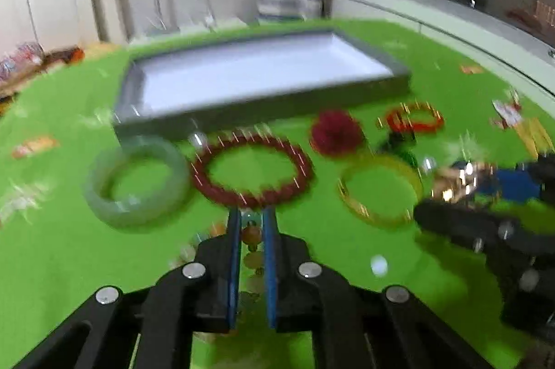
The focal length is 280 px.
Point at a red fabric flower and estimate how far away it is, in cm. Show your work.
Location: (336, 134)
Opposite edges: (310, 133), (363, 133)
Size in the image = 363 - 310 = 53 px
Actual size ~ 4.2 cm
Depth = focal length * actual size / size in the image = 280 * 4.2 / 53 = 22.2 cm
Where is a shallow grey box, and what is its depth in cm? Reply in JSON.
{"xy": [257, 78], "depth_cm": 31.5}
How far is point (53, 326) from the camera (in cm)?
10.6
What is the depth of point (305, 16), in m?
0.850
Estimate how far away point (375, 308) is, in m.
0.066
